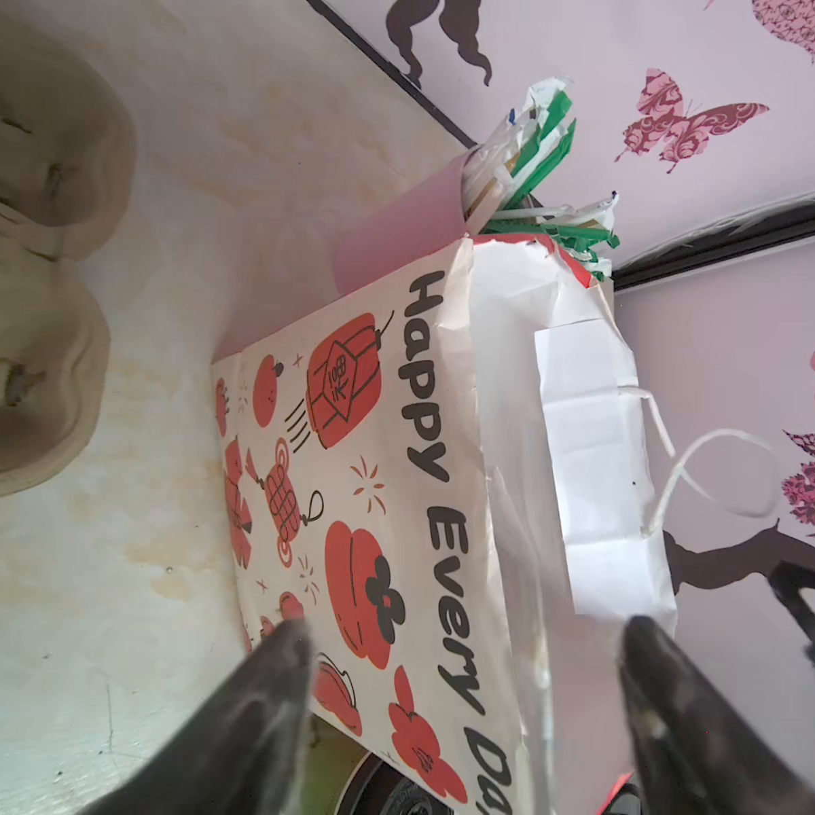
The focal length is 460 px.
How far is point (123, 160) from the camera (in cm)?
24.9
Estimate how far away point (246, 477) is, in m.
0.273
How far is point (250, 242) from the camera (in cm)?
36.2
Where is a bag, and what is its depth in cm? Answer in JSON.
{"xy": [384, 409], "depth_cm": 16.8}
